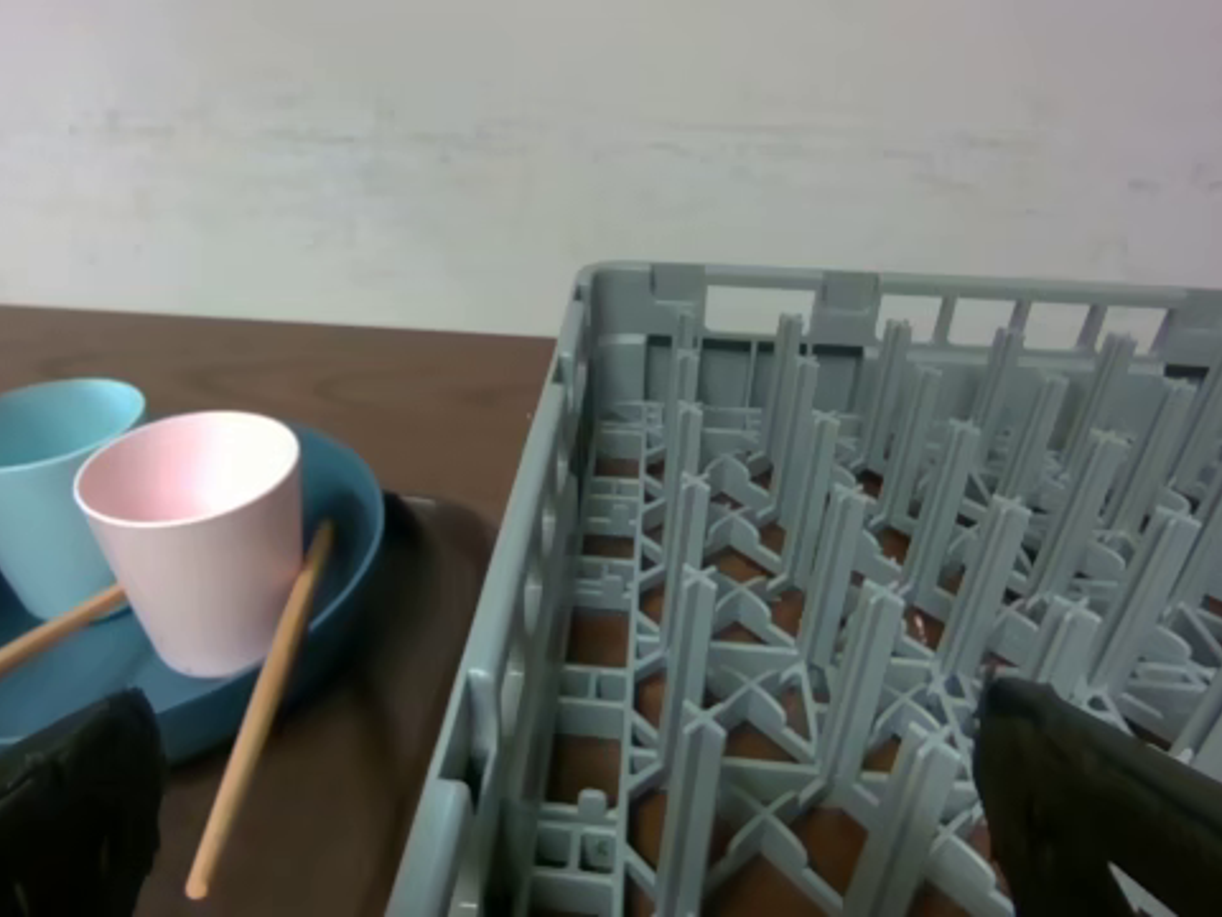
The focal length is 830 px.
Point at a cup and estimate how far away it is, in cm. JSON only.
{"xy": [192, 485], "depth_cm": 32.8}
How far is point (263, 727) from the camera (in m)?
0.23
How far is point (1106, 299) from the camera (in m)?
0.43
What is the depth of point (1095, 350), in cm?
44.5
